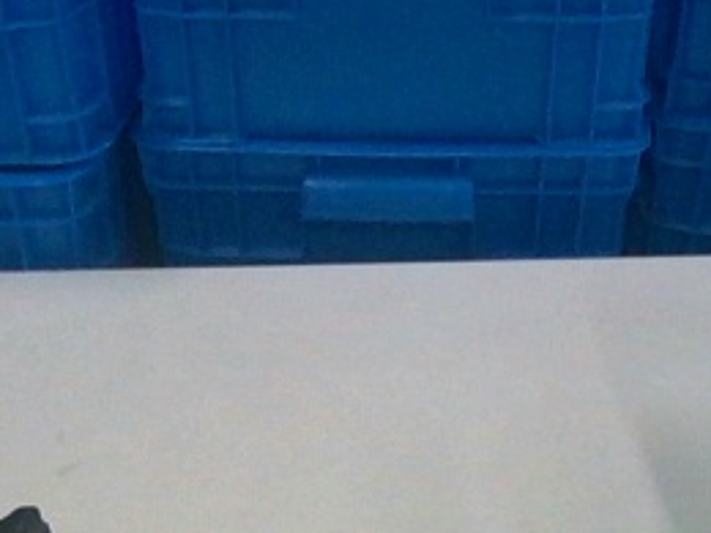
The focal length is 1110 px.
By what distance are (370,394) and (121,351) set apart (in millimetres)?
132

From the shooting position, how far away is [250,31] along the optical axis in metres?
0.62

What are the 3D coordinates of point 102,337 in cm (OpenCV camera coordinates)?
(-12.9, 3.7, 57.7)

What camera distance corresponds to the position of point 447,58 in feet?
2.06

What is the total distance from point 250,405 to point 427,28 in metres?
0.24

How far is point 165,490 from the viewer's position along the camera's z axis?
1.552 feet

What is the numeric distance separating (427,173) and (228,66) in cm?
13.2

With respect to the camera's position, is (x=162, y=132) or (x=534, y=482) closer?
(x=534, y=482)

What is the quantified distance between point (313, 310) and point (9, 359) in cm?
15.5

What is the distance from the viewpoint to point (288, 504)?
0.46 metres

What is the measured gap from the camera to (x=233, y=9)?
0.62 metres

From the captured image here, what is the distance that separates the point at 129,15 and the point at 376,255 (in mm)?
205

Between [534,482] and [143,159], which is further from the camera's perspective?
[143,159]

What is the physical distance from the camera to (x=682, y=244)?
2.366 feet

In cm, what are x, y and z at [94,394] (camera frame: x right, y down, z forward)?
(-12.4, 6.2, 53.5)

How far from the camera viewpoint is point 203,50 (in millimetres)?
633

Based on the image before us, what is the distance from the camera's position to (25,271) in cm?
63.7

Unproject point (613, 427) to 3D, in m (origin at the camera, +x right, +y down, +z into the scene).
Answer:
(0.118, 0.074, 0.500)

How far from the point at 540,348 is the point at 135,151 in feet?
0.96

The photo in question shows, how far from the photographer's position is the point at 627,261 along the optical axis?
62.9 cm

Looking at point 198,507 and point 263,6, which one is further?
point 263,6
